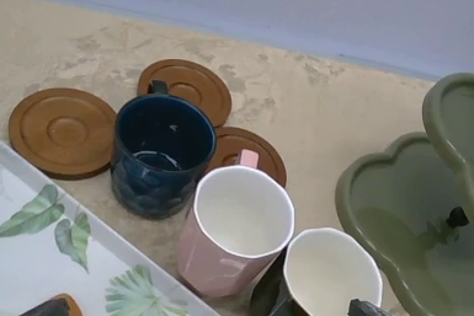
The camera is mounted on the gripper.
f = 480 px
In a NumPy image array indexed as img[row, col] with row 0 at the top, is the row index of the pinkish-white cup @ (238, 229) larger than that of the navy cup @ (166, 140)?
yes
If the gripper's shell got scuffed by the navy cup @ (166, 140), which side, left or right in the camera's view, would the scuff least likely be on?
right
Horizontally in the camera view, the space between the pinkish-white cup @ (238, 229) and the navy cup @ (166, 140) lies on which side of the pinkish-white cup @ (238, 229), left or right?
left
